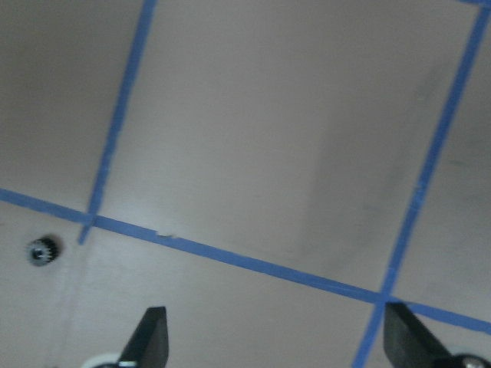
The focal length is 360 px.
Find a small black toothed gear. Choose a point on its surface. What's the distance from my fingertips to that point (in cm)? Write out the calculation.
Where the fingertips would meet: at (273, 312), depth ≈ 16.0 cm
Small black toothed gear: at (43, 251), depth ≈ 30.6 cm
Ahead = object depth − fingertip depth = 30.6 − 16.0 = 14.6 cm
Right of the fingertips ≈ -18.7 cm
Down from the fingertips ≈ 0.0 cm
Distance = √(ahead² + right² + down²) = √(14.6² + (-18.7)² + 0.0²) = 23.7 cm
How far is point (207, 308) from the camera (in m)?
0.31
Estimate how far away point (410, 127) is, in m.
0.29
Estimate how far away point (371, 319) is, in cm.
31.3
